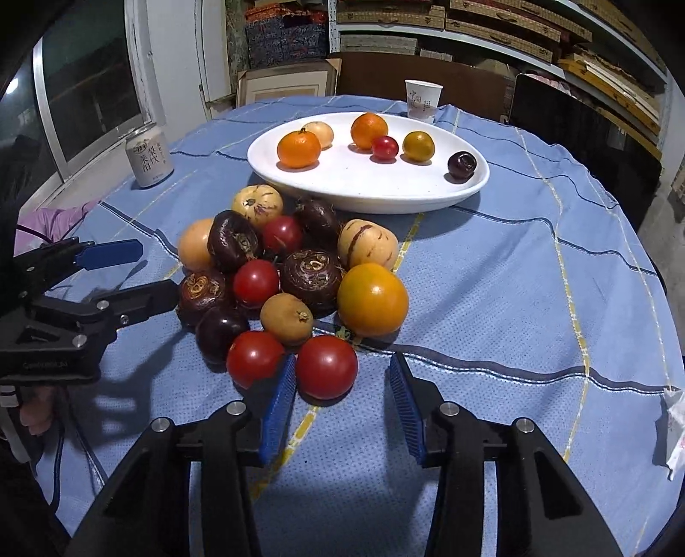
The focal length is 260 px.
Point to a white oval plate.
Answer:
(355, 188)

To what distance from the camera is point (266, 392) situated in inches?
3.39

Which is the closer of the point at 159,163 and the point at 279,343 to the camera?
the point at 279,343

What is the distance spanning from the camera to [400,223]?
0.21 meters

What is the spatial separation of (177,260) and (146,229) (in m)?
0.09

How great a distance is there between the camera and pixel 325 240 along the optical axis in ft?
0.56

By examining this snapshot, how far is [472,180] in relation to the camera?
0.23 meters

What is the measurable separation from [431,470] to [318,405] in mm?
64

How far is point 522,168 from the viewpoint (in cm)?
31.3

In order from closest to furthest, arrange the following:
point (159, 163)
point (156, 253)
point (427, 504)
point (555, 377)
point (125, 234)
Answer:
point (427, 504), point (555, 377), point (156, 253), point (125, 234), point (159, 163)

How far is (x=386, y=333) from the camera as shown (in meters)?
0.13

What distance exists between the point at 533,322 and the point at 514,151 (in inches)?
15.65

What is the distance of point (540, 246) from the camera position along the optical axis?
0.19 m

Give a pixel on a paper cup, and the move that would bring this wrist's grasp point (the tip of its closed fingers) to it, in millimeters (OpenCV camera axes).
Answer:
(423,99), offset (145, -391, 245)

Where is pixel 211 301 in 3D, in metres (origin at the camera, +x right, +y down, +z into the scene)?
(-0.078, 0.005, 0.141)

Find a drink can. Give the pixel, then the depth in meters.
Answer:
(148, 156), 0.256 meters

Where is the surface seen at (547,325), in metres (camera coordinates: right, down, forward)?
(0.143, 0.024, 0.145)

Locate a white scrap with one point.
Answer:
[674, 411]

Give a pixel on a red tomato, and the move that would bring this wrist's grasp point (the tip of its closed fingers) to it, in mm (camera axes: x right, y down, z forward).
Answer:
[326,366], offset (-9, -5, -18)

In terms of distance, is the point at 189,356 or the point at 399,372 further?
the point at 189,356

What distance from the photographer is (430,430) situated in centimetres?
6.8

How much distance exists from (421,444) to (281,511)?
78mm
